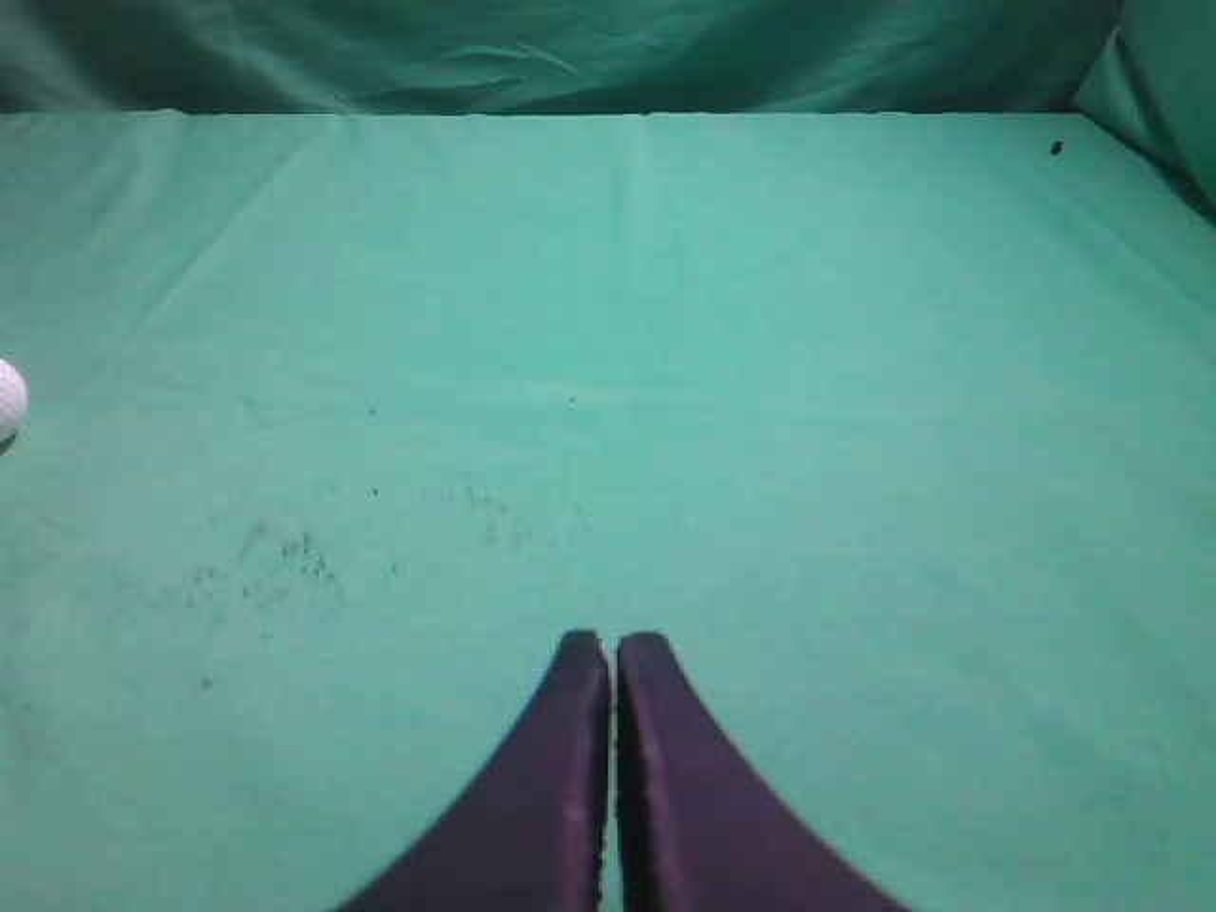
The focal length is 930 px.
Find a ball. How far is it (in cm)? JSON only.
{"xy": [14, 398], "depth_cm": 40.6}
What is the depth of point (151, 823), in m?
0.255
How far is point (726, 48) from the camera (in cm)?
65.7
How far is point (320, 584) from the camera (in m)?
0.322
